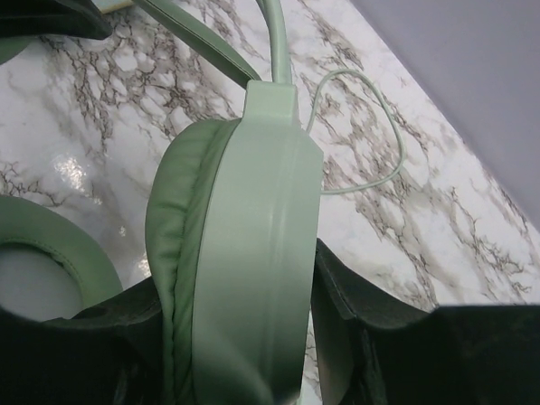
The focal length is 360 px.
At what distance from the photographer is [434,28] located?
18.54 inches

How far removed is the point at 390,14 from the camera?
505mm

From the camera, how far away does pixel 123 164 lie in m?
0.348

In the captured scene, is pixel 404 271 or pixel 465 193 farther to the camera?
pixel 465 193

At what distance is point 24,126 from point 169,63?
15.8 cm

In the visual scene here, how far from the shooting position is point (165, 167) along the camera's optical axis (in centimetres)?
10.6

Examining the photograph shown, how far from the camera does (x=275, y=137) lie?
0.103m

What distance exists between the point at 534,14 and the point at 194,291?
49.1 cm

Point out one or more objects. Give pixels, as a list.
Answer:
- resting ear cup (29, 251)

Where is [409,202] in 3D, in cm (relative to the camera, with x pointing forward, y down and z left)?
(44.9, -0.1, -17.8)

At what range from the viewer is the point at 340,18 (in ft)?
1.670

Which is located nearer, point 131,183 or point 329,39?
point 131,183

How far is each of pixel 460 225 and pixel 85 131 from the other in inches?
18.13

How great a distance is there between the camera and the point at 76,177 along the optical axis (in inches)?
13.01

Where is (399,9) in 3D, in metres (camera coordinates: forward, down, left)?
(0.492, -0.273, -0.183)

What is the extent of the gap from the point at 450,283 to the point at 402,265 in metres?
0.073

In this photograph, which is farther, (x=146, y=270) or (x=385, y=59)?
(x=385, y=59)

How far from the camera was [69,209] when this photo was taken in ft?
1.052
